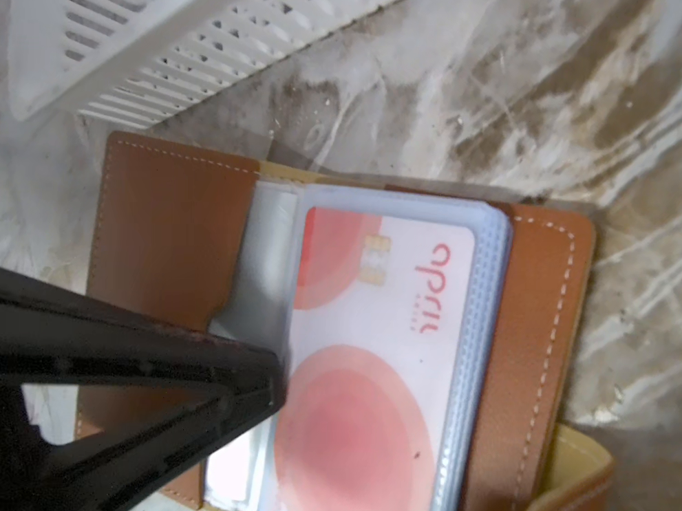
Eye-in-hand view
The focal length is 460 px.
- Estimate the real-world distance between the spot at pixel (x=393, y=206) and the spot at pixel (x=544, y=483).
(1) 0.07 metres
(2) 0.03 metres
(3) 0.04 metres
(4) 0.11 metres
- (1) 0.07 metres
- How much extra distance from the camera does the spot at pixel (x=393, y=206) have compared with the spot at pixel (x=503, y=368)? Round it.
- 0.02 metres
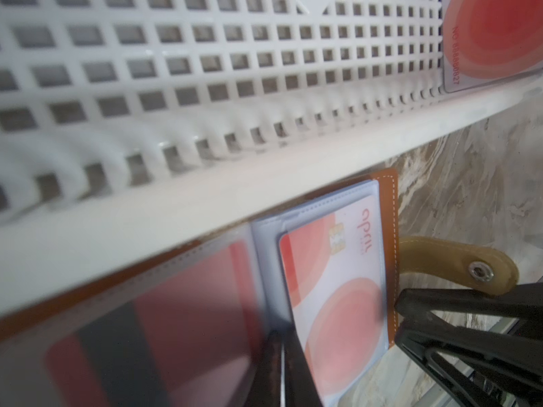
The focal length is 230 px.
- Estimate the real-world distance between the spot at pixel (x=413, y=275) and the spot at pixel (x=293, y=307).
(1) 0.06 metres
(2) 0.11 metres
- (2) 0.11 metres
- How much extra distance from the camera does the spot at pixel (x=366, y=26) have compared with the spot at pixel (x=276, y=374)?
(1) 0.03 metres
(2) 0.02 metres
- (1) 0.03 metres
